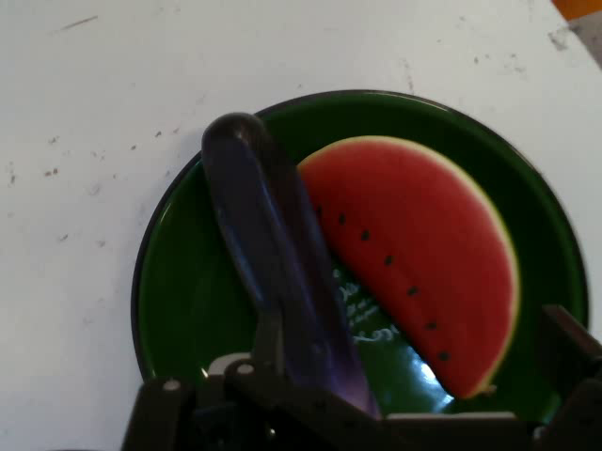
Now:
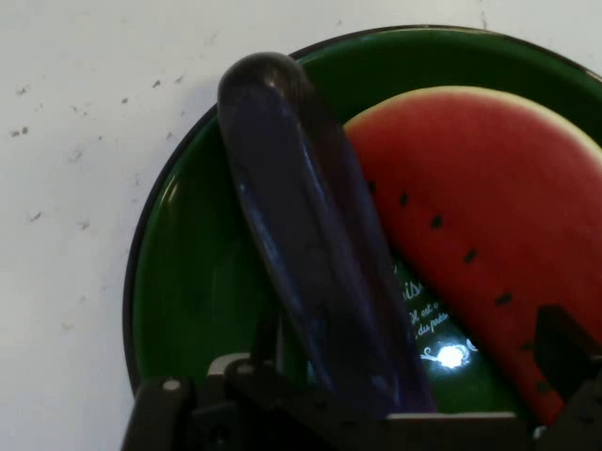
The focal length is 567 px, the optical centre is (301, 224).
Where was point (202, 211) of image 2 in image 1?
[192, 231]
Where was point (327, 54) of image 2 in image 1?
[286, 112]
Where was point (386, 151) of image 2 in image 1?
[328, 184]
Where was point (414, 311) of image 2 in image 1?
[352, 304]
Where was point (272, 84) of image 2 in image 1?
[240, 136]
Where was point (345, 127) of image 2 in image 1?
[298, 166]
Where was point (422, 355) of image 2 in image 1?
[358, 337]
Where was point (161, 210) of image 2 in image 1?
[160, 230]
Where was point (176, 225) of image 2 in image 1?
[172, 241]
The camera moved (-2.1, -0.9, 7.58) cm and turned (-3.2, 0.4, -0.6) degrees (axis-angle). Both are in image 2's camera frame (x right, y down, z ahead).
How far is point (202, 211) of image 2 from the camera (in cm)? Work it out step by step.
In image 1: (192, 231)
Lens distortion: small
Corrected for the turn = (192, 231) rotated by (3.2, -0.4, 0.6) degrees = (188, 198)
Disparity in x = 188 - 202 = -14 px
Pixels from centre = 188 - 301 = -113 px
Depth = (focal length × move right - pixels from centre × move ahead) / disparity = (567 × (-2.1) - (-113) × 7.58) / (-14) = (-1190.7 - (-856.54)) / (-14) = -334.16 / (-14) = 23.9 cm
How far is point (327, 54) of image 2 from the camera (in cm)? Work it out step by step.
In image 1: (286, 112)
Lens distortion: small
Corrected for the turn = (286, 112) rotated by (3.2, -0.4, 0.6) degrees = (283, 78)
Disparity in x = 283 - 327 = -44 px
Pixels from centre = 283 - 301 = -18 px
Depth = (focal length × move right - pixels from centre × move ahead) / disparity = (567 × (-2.1) - (-18) × 7.58) / (-44) = (-1190.7 - (-136.44)) / (-44) = -1054.26 / (-44) = 24.0 cm
